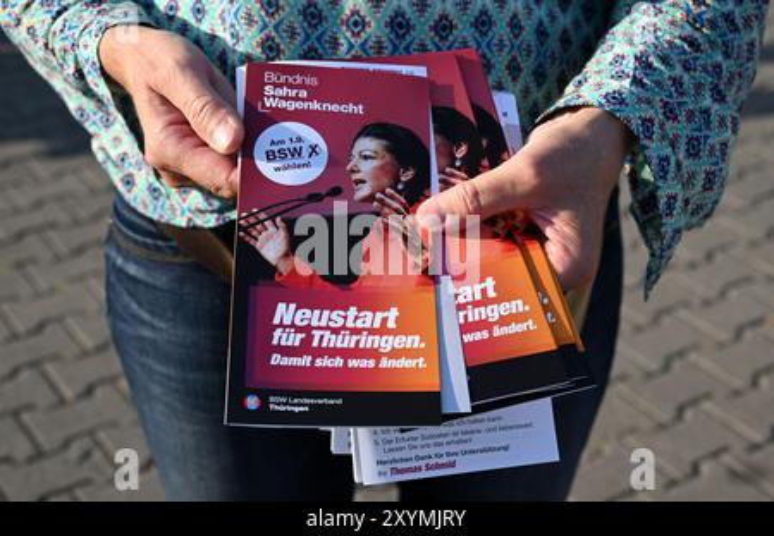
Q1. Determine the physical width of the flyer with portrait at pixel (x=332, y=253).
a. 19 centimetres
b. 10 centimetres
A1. b. 10 centimetres

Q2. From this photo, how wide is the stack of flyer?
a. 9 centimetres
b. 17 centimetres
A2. b. 17 centimetres

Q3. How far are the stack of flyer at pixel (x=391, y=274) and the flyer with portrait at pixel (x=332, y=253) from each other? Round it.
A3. 3 centimetres.

